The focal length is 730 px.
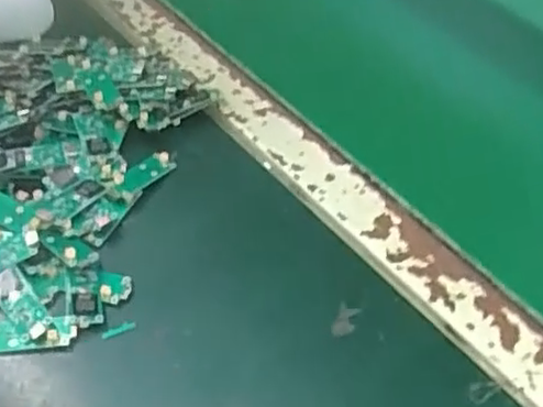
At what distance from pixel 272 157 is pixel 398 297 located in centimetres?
13.8

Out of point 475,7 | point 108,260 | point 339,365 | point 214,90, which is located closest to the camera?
point 339,365

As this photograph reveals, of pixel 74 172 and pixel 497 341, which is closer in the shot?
pixel 497 341

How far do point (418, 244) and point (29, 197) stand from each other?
24.8 centimetres

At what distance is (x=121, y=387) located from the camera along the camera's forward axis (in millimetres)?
390

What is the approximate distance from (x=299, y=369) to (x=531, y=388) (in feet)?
0.402

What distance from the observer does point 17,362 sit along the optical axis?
0.401m

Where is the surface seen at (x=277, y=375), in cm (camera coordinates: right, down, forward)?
(0.4, 9.1, 39.0)

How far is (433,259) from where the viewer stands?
1.446 ft

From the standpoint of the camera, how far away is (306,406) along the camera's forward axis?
0.377m

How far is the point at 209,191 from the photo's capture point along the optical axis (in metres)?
0.480

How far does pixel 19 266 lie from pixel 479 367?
0.265 meters

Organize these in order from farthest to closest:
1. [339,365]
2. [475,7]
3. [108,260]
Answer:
[475,7]
[108,260]
[339,365]

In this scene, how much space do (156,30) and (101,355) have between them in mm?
303

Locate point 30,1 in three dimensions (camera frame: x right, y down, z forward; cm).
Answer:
(-18.7, -15.7, 57.1)

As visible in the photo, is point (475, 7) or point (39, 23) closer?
point (39, 23)

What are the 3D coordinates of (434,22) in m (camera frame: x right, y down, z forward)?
(0.163, -0.180, 0.714)

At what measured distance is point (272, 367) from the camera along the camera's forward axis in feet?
1.291

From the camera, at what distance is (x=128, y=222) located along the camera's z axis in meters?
0.466

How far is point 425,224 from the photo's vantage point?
18.30 inches

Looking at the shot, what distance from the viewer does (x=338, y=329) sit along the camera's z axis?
409mm

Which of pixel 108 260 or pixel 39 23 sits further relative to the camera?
pixel 39 23

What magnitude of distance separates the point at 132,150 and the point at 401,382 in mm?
237
